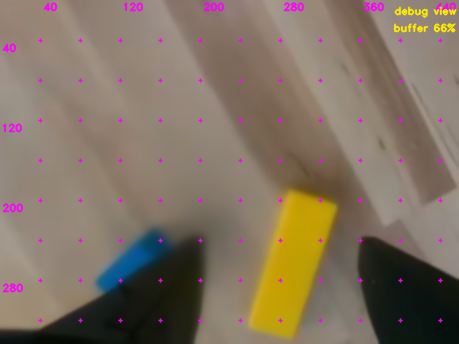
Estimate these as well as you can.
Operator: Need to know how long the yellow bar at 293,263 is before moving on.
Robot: around 74 mm
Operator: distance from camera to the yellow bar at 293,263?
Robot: around 192 mm
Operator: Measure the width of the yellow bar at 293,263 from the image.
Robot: around 26 mm
